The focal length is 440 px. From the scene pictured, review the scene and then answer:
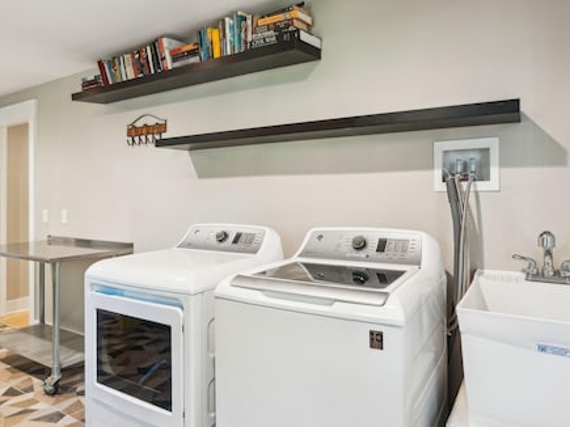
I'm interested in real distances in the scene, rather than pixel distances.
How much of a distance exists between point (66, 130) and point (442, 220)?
10.2 feet

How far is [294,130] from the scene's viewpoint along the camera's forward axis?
2.05 metres

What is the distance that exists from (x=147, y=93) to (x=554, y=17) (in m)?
2.37

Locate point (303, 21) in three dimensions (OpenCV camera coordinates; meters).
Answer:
(0.09, -0.95, 2.13)

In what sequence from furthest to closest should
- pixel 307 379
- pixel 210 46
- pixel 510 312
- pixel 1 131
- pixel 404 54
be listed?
1. pixel 1 131
2. pixel 210 46
3. pixel 404 54
4. pixel 510 312
5. pixel 307 379

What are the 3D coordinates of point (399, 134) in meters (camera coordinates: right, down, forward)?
(0.53, -0.37, 2.02)

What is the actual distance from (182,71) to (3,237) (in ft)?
11.0

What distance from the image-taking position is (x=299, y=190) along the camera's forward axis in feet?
7.66

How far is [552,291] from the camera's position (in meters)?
1.57

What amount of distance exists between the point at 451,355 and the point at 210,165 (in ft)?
5.49

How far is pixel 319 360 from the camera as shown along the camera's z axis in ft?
4.34

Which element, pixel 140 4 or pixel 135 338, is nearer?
pixel 135 338

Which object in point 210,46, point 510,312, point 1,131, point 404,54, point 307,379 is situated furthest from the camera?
point 1,131

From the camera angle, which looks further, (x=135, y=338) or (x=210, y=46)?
(x=210, y=46)

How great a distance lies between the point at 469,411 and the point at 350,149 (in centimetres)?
125

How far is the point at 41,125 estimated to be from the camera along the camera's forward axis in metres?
3.84

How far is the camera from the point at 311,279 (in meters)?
1.56

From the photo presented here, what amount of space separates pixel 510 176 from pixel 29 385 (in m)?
3.09

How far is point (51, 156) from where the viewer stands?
3.75 metres

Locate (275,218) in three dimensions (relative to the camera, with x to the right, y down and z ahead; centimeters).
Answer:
(-5, 2, 242)

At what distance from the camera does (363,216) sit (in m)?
2.13

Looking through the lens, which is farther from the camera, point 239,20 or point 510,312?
point 239,20

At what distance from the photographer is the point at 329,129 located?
1.97m
